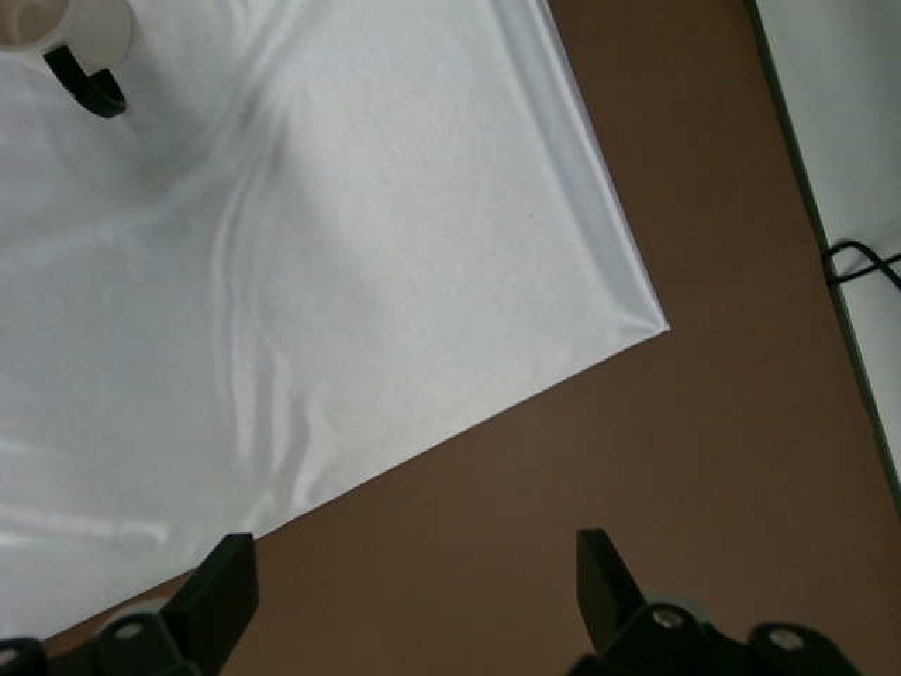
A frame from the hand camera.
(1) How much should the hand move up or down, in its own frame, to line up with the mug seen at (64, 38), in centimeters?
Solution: Up by 22.4 centimeters.
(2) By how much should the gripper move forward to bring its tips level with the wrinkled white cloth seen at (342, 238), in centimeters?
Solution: About 30.7 centimeters.
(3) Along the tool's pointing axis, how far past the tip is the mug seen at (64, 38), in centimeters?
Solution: About 19.7 centimeters.
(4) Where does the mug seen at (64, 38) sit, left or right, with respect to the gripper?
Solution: Left.
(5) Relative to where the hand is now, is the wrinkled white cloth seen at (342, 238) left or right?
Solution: Left.
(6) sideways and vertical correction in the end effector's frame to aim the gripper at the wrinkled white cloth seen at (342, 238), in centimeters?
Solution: Left by 7.9 centimeters / up by 11.0 centimeters.
